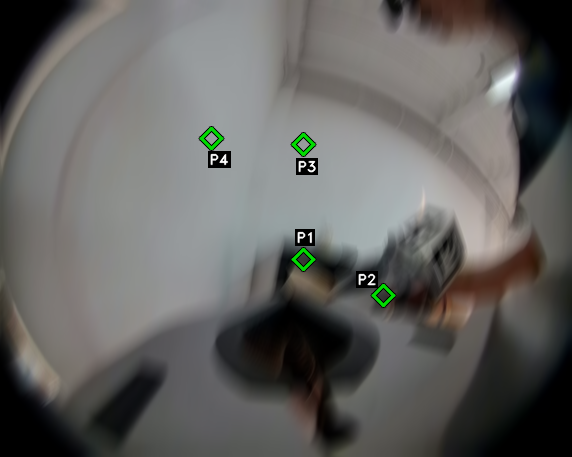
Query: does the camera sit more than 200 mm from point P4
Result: yes
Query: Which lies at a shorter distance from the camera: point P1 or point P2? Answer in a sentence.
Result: The closer one is point P2.
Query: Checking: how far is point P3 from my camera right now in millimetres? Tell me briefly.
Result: Roughly 1024 mm from the viewpoint.
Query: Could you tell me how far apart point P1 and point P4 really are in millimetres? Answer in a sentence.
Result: That's roughly 692 mm.
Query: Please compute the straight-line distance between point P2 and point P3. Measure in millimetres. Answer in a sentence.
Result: I get 1182 mm.
